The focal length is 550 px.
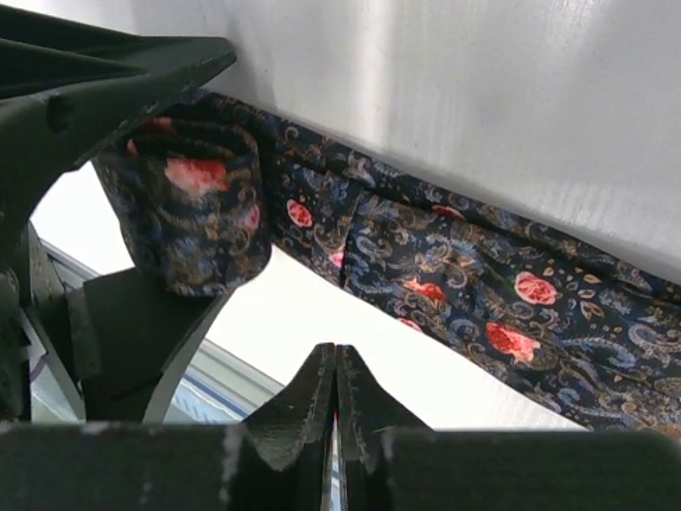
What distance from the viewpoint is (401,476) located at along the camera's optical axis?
0.037 m

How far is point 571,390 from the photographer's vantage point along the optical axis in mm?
183

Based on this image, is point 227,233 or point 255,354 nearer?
point 227,233

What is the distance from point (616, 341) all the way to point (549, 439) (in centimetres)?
13.0

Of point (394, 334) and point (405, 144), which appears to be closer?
point (405, 144)

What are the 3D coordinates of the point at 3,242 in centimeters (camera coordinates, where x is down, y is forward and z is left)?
(-0.3, 12.2, 7.8)

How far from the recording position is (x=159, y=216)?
0.620 ft

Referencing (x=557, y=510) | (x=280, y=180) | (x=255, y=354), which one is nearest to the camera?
(x=557, y=510)

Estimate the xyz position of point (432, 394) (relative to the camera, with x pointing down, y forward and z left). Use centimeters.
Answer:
(7.1, 27.0, -4.7)

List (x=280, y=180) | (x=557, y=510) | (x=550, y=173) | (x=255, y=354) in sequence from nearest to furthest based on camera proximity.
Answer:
(x=557, y=510) < (x=550, y=173) < (x=280, y=180) < (x=255, y=354)

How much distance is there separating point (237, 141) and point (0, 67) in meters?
0.076

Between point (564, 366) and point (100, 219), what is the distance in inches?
12.44

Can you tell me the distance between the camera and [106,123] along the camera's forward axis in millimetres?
145

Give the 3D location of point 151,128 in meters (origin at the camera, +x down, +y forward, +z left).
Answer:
(-0.046, 0.195, 0.069)

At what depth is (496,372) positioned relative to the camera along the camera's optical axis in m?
0.204

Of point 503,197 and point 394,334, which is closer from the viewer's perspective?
point 503,197

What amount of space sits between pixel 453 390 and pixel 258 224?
127 millimetres

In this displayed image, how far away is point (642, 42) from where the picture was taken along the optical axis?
116mm

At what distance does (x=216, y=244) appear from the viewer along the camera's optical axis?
200 mm

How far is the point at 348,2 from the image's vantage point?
0.153 meters

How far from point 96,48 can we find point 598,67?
0.152 meters

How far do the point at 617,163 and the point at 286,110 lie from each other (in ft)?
0.364

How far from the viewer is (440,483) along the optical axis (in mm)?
37
